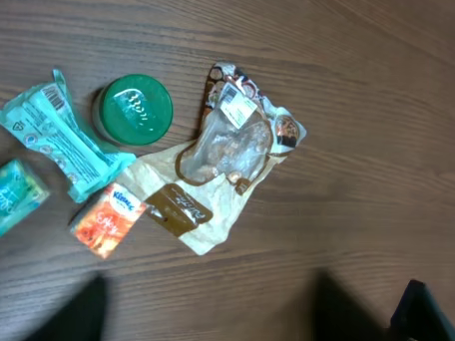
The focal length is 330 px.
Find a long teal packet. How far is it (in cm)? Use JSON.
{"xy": [38, 117], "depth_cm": 31.5}
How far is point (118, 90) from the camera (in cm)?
28.5
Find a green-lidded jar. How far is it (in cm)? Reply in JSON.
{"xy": [134, 103], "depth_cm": 29.3}
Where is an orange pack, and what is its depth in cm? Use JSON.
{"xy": [103, 223], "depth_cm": 35.1}
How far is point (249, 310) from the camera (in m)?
0.485
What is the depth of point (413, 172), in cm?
60.2
